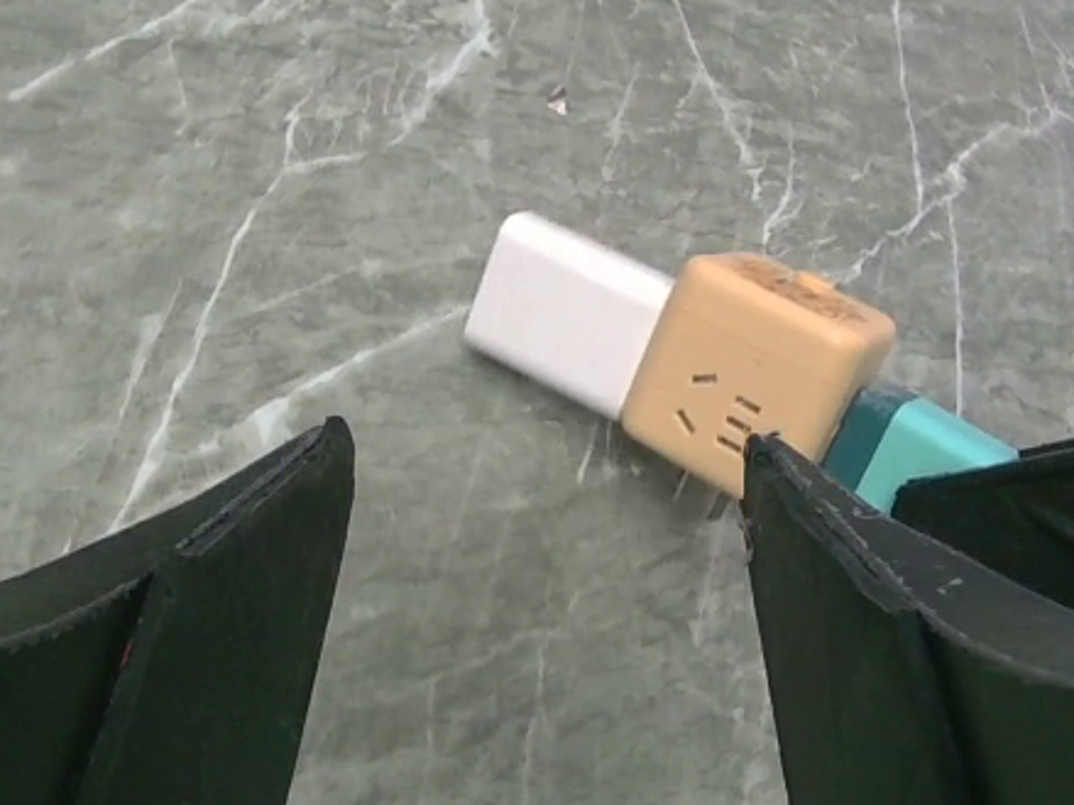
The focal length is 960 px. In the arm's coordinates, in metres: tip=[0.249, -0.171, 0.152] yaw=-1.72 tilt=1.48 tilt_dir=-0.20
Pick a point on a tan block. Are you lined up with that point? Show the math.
Tan block: at (759, 351)
Spot straight below the gripper: (322, 663)
Gap right in the image ≈ 0.093 m
Gap up in the image ≈ 0.082 m
Image right, in the arm's axes = (cos(yaw), sin(yaw)) = (cos(-1.72), sin(-1.72)) = (-0.149, -0.989)
Image up, in the arm's axes = (-sin(yaw), cos(yaw)) = (0.989, -0.149)
Move = gap right × image right + gap up × image up = 0.093 × (-0.149, -0.989) + 0.082 × (0.989, -0.149) = (0.067, -0.104) m
Target = tip + move = (0.249, -0.171) + (0.067, -0.104) = (0.316, -0.275) m
Length of the move = √(0.067² + (-0.104)²) = 0.124 m
Lined up (within 0.02 m)? 0.124 ≥ 0.02, so no
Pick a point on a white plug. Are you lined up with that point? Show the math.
White plug: at (568, 309)
Spot straight below the gripper: (322, 663)
Gap right in the image ≈ 0.051 m
Gap up in the image ≈ 0.107 m
Image right, in the arm's axes = (cos(yaw), sin(yaw)) = (cos(-1.72), sin(-1.72)) = (-0.149, -0.989)
Image up, in the arm's axes = (-sin(yaw), cos(yaw)) = (0.989, -0.149)
Move = gap right × image right + gap up × image up = 0.051 × (-0.149, -0.989) + 0.107 × (0.989, -0.149) = (0.098, -0.066) m
Target = tip + move = (0.249, -0.171) + (0.098, -0.066) = (0.347, -0.237) m
Length of the move = √(0.098² + (-0.066)²) = 0.118 m
Lined up (within 0.02 m)? 0.118 ≥ 0.02, so no
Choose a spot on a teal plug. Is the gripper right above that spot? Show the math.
Teal plug: at (894, 441)
Spot straight below the gripper: (322, 663)
Gap right in the image ≈ 0.129 m
Gap up in the image ≈ 0.057 m
Image right, in the arm's axes = (cos(yaw), sin(yaw)) = (cos(-1.72), sin(-1.72)) = (-0.149, -0.989)
Image up, in the arm's axes = (-sin(yaw), cos(yaw)) = (0.989, -0.149)
Move = gap right × image right + gap up × image up = 0.129 × (-0.149, -0.989) + 0.057 × (0.989, -0.149) = (0.037, -0.136) m
Target = tip + move = (0.249, -0.171) + (0.037, -0.136) = (0.286, -0.307) m
Length of the move = √(0.037² + (-0.136)²) = 0.141 m
Lined up (within 0.02 m)? 0.141 ≥ 0.02, so no
